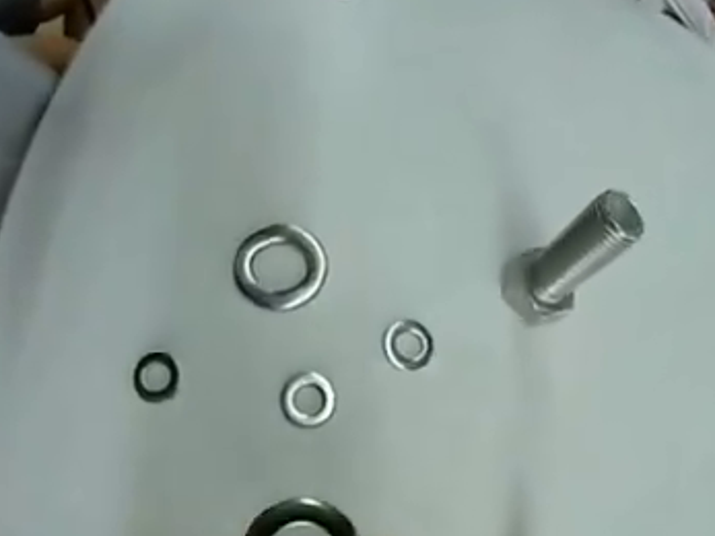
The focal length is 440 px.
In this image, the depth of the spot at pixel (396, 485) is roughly 13.8 cm.
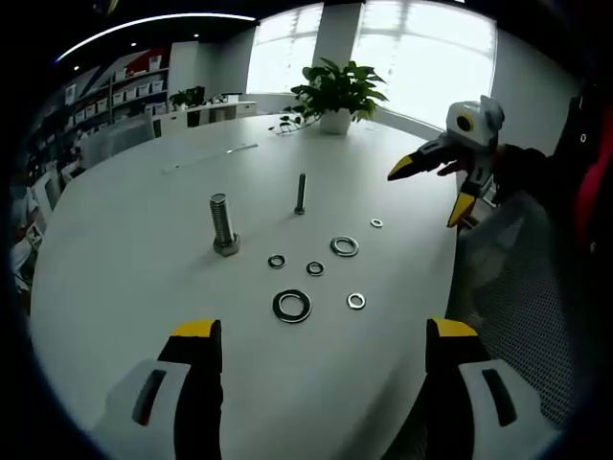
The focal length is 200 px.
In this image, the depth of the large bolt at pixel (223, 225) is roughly 19.3 cm.
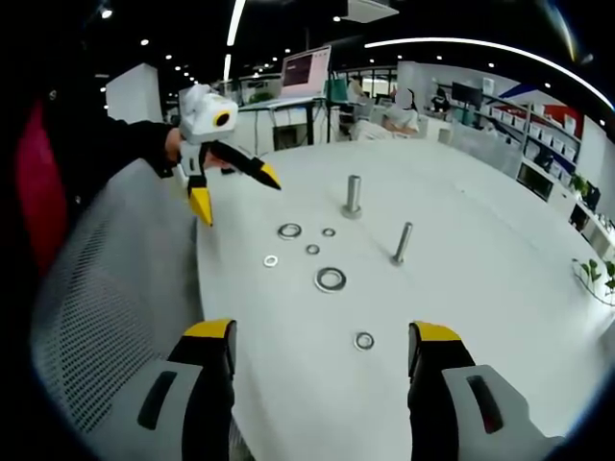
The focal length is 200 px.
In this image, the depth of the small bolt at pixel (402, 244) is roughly 22.3 cm.
